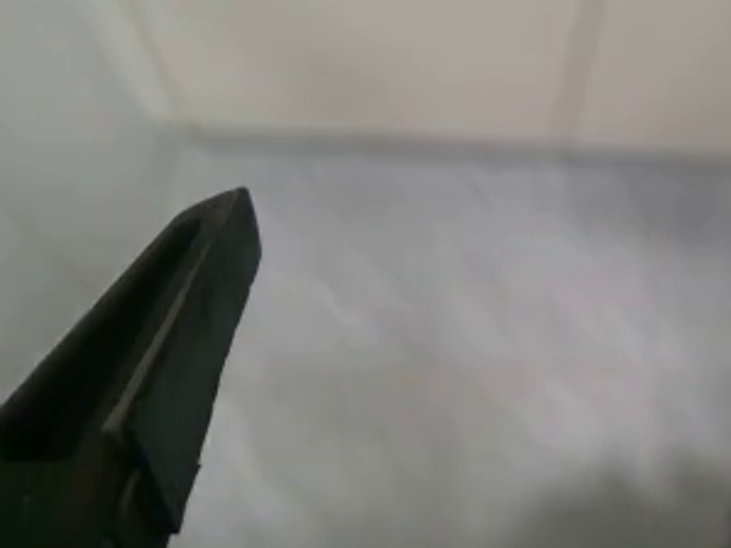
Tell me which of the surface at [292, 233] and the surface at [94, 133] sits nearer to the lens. surface at [94, 133]
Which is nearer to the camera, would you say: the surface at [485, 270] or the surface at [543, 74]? surface at [543, 74]
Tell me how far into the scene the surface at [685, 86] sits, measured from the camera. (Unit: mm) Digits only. 763
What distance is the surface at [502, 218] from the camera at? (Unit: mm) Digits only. 990
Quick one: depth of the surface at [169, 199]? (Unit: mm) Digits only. 946
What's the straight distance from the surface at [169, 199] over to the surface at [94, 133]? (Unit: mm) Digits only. 190
